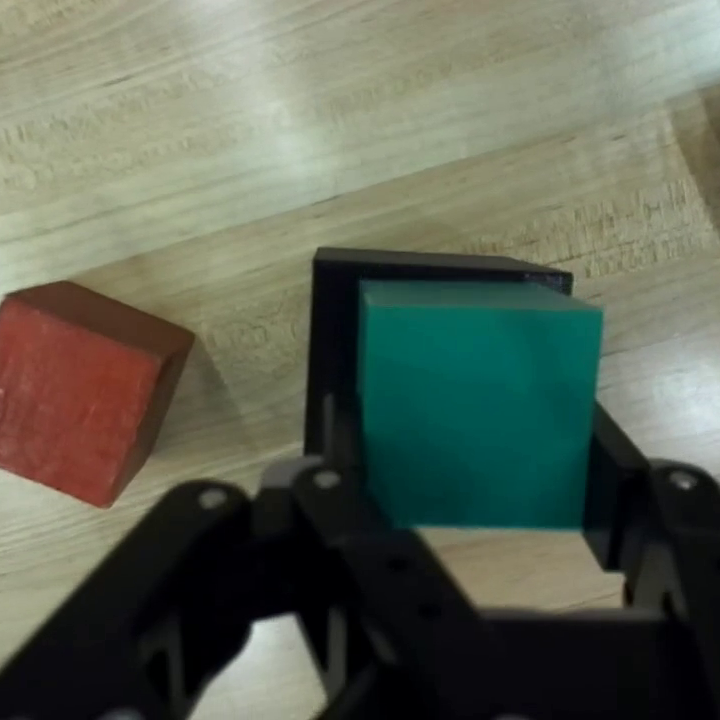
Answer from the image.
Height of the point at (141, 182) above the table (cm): 0.0
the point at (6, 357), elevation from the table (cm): 5.3
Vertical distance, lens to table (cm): 25.7
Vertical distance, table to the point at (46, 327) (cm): 5.2
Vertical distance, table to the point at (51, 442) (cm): 5.2
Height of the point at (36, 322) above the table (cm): 5.2
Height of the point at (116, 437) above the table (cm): 5.4
